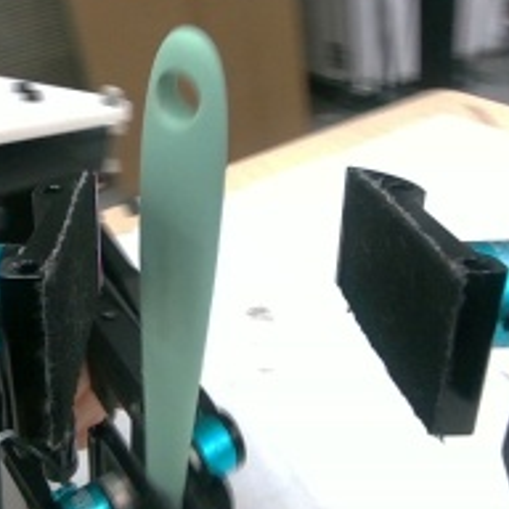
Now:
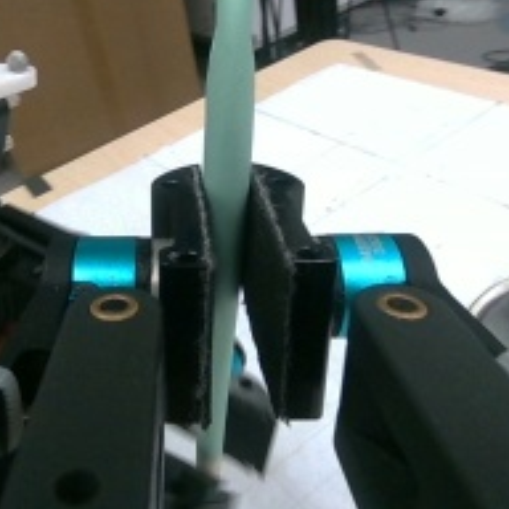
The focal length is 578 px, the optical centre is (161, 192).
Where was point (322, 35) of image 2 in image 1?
[434, 84]
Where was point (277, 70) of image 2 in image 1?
[382, 115]
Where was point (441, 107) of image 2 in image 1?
out of view
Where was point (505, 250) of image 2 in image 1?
out of view
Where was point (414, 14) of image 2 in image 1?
out of view
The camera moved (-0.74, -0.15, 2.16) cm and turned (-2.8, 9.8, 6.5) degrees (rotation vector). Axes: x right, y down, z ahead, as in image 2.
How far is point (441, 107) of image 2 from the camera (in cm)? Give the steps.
Match in image 1: out of view, so can't triangulate
Estimated depth ≈ 52.7 cm
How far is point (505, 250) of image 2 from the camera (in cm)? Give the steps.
Match in image 1: out of view, so can't triangulate
Estimated depth ≈ 36.1 cm
